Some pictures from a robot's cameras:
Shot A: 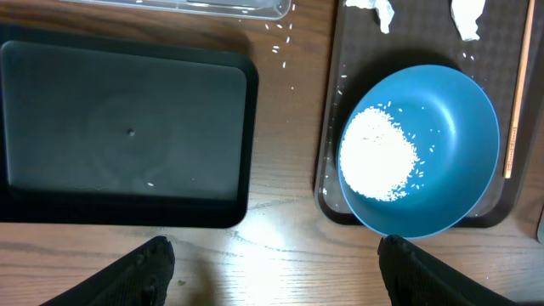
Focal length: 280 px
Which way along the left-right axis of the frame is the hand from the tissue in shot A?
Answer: left
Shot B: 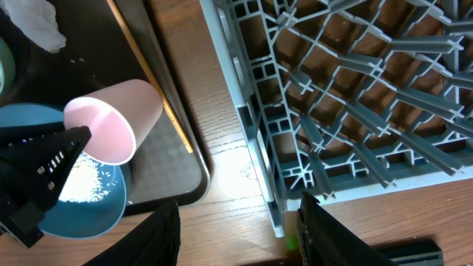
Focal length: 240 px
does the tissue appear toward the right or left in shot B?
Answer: left
